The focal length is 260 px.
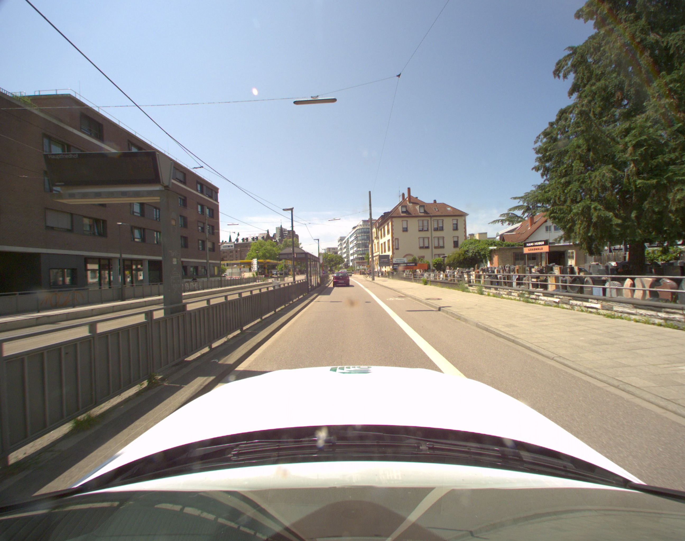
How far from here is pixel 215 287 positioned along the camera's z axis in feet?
87.0

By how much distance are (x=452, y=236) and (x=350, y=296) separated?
132ft

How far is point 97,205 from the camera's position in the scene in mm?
4071

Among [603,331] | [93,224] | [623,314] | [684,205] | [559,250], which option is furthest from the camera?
[559,250]

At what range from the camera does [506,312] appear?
26.3 feet

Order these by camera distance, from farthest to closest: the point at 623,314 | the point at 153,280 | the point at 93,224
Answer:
the point at 153,280, the point at 93,224, the point at 623,314

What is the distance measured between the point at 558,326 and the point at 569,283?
184 inches

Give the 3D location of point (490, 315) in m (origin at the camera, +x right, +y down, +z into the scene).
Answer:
(4.32, 1.38, 7.75)

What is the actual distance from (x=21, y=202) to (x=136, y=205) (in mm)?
24998

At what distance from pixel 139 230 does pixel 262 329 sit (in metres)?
32.3

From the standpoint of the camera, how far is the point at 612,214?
10502 mm

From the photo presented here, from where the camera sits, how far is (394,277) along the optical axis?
33506 millimetres

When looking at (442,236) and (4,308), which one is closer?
(4,308)

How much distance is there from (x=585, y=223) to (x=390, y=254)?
40.7 m

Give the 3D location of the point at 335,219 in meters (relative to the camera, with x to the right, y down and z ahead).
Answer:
(-1.59, -6.74, 35.51)

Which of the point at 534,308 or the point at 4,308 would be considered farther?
the point at 4,308

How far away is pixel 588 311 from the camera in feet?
22.7

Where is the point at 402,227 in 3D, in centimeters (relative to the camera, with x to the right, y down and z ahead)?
(1051, -786, 4889)

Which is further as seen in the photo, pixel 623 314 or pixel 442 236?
pixel 442 236

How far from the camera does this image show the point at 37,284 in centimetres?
1965

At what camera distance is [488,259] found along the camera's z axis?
1254 inches

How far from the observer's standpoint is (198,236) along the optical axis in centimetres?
4037

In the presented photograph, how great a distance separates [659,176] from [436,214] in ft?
138
